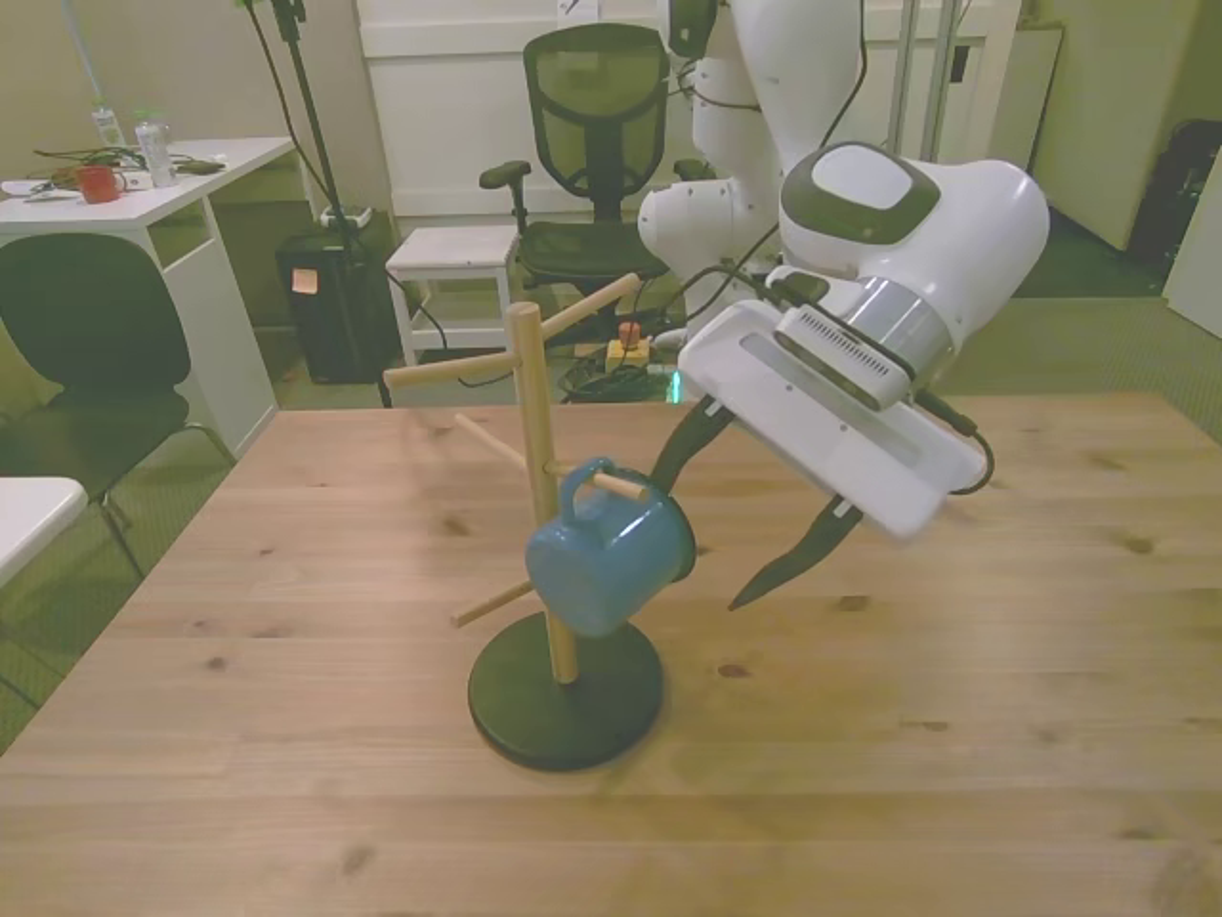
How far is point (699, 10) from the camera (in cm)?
75.8
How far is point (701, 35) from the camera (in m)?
0.780
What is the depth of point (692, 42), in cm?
79.3
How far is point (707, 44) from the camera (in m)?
0.794
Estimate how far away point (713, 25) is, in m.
0.774
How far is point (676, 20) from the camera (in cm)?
77.8
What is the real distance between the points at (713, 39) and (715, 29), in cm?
1.0
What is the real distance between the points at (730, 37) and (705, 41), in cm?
2.6
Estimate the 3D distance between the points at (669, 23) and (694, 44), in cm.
3.4
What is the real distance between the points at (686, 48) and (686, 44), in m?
0.007
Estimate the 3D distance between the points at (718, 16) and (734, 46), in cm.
4.0
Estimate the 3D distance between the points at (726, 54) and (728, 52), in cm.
0.5
